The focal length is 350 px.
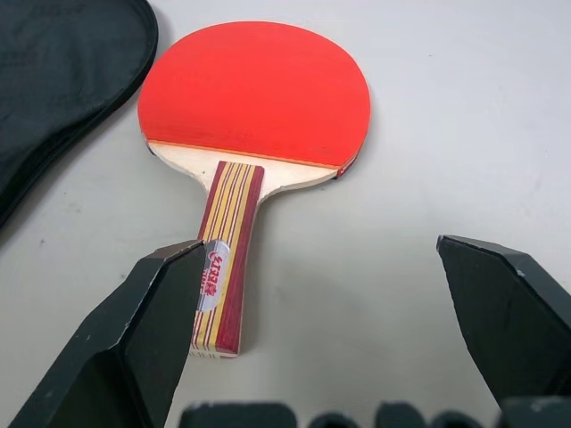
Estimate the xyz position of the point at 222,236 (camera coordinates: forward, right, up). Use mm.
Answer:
(151, -25, -10)

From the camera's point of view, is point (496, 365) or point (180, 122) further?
point (180, 122)

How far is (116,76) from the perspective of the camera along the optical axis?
0.224 m

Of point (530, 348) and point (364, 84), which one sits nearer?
point (530, 348)

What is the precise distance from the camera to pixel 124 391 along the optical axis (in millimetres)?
60

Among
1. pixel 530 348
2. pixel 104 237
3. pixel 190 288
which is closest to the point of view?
pixel 530 348

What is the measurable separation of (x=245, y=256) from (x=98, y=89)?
0.150m

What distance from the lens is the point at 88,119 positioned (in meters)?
0.201

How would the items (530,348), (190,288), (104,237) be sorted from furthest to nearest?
1. (104,237)
2. (190,288)
3. (530,348)

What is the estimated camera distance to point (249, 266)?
0.544 feet

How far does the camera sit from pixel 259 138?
0.192 m

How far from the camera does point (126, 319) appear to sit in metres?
0.061

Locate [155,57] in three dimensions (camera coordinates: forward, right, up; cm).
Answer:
(24.3, -8.7, 10.7)

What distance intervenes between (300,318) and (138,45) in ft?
0.694

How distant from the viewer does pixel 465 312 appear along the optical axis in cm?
8.8

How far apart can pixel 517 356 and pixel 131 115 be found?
217mm

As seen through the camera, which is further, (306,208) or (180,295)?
(306,208)

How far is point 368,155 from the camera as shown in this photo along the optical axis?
8.12 inches

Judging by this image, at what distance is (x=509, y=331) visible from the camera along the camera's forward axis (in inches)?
2.79

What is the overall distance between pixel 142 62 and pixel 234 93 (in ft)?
0.235

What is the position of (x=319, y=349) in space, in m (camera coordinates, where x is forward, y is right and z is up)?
(0.147, 0.016, -0.057)

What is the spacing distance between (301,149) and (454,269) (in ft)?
0.370

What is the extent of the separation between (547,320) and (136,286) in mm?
75
